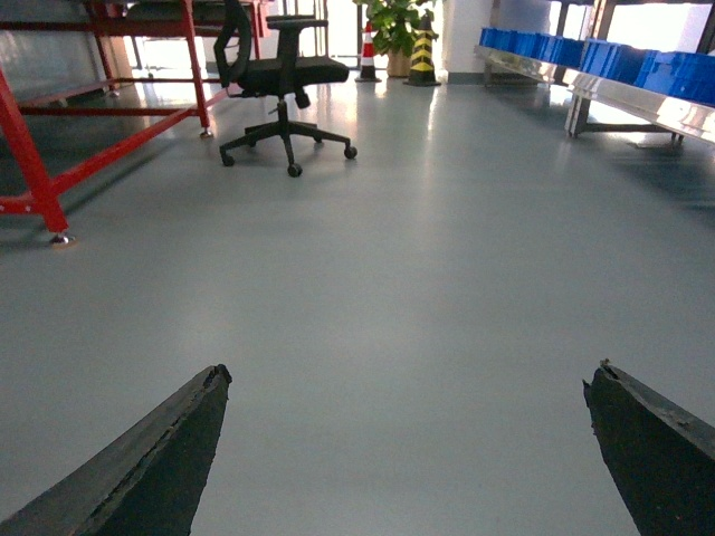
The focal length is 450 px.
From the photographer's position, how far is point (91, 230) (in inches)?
59.80

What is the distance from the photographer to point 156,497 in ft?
0.248

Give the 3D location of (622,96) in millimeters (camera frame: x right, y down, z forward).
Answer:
(1103, -773, 1882)

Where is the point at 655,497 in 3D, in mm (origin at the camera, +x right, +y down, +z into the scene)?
(52, 39, 79)

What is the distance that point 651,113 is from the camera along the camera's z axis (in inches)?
66.93

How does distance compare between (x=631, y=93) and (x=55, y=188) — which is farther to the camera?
(x=631, y=93)

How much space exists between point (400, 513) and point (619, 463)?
2.201ft

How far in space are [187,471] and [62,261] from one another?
152.8cm

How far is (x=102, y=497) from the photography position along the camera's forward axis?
6.4cm

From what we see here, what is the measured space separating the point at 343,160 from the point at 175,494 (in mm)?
2209

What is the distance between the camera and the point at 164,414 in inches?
3.22

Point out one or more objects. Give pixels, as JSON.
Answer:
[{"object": "striped cone", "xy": [423, 57]}, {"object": "potted plant", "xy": [391, 22]}]

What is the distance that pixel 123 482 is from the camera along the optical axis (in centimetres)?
6.8

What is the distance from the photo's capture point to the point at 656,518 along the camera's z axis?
79 mm

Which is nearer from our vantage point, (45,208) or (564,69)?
(45,208)

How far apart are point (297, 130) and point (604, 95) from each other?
142.6 centimetres

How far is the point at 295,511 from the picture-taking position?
0.679 meters

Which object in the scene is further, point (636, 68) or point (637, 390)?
point (636, 68)
